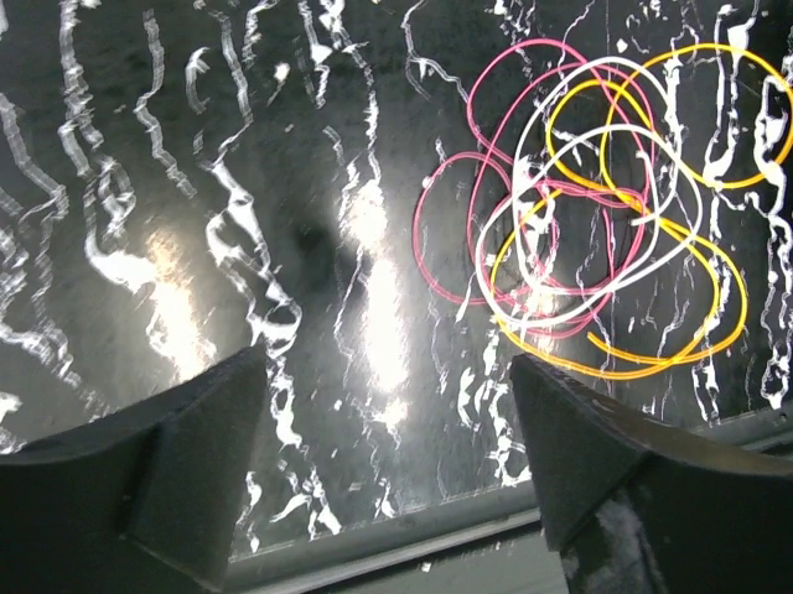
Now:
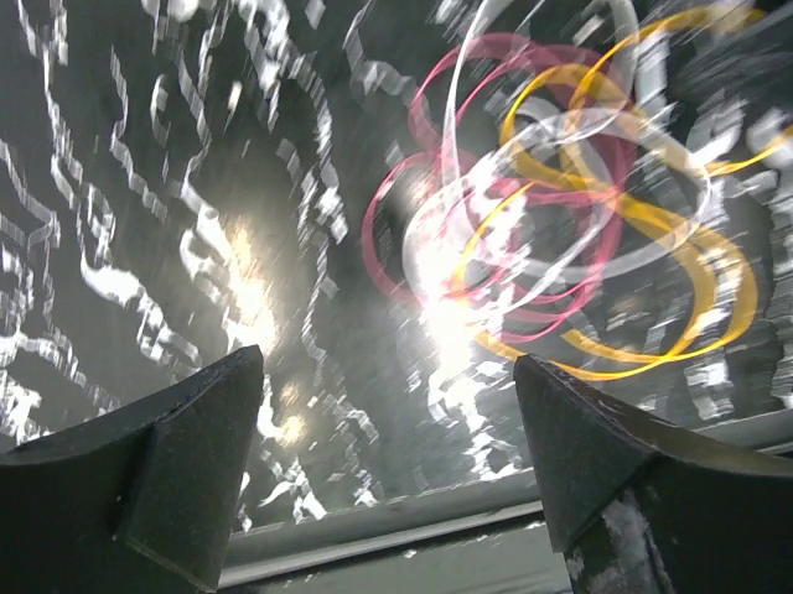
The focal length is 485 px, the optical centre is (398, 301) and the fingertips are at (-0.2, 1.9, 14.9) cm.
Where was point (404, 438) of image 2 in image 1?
[430, 443]
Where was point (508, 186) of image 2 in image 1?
[541, 190]
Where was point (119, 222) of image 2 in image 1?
[140, 201]
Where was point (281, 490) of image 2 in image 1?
[297, 503]
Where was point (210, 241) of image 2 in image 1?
[241, 227]
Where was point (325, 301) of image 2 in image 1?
[358, 297]
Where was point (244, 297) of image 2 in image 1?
[274, 289]
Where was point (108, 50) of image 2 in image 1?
[145, 13]
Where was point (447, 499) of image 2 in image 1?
[463, 507]
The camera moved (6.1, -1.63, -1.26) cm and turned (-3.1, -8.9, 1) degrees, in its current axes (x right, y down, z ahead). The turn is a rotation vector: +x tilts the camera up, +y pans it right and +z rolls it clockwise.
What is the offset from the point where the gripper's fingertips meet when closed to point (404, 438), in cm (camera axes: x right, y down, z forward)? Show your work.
Match in image 1: (430, 443)
Lens distortion: small
Corrected for the turn = (430, 443) rotated by (3.1, 8.9, -1) degrees = (508, 417)
Parallax in x = 508 - 404 = 104 px
Pixels from centre = 508 - 398 = 110 px
Depth = (focal length × move right - pixels from centre × move ahead) / parallax = (485 × 6.1 - 110 × (-1.26)) / 104 = (2958.5 - (-138.6)) / 104 = 3097.1 / 104 = 29.8 cm
Right of the camera = (x - centre x) × depth / focal length = (404 - 398) × 29.8 / 485 = 0.4 cm
Down from the camera = (y - centre y) × depth / focal length = (438 - 301) × 29.8 / 485 = 8.4 cm
From the fingertips = (right, down, depth) - fingertips = (0.4, 8.4, 29.8) - (-0.2, 1.9, 14.9) = (0.6, 6.5, 14.9) cm
Between the fingers? no
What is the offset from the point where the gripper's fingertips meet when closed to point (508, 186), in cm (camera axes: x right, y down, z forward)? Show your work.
Match in image 1: (541, 190)
Lens distortion: small
Corrected for the turn = (541, 190) rotated by (3.1, 8.9, -1) degrees = (628, 151)
Parallax in x = 628 - 508 = 120 px
Pixels from centre = 628 - 398 = 230 px
Depth = (focal length × move right - pixels from centre × move ahead) / parallax = (485 × 6.1 - 230 × (-1.26)) / 120 = (2958.5 - (-289.8)) / 120 = 3248.3 / 120 = 27.1 cm
Right of the camera = (x - centre x) × depth / focal length = (508 - 398) × 27.1 / 485 = 6.1 cm
Down from the camera = (y - centre y) × depth / focal length = (186 - 301) × 27.1 / 485 = -6.4 cm
From the fingertips = (right, down, depth) - fingertips = (6.1, -6.4, 27.1) - (-0.2, 1.9, 14.9) = (6.3, -8.3, 12.2) cm
Between the fingers? no
